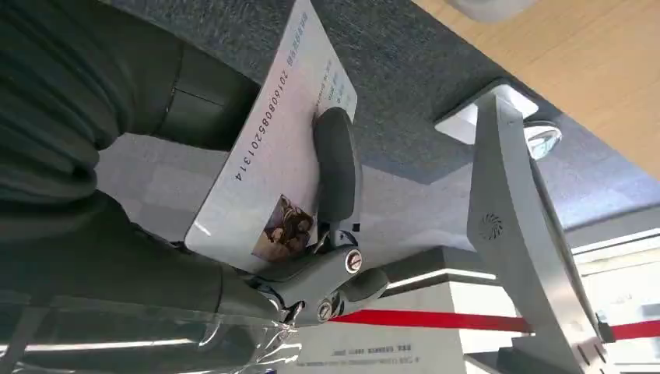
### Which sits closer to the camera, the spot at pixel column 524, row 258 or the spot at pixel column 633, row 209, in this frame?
spot at pixel column 524, row 258

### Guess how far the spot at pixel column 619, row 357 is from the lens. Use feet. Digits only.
9.8

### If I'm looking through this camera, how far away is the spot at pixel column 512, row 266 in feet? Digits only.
3.6

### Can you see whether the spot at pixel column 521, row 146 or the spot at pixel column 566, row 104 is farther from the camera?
spot at pixel column 521, row 146

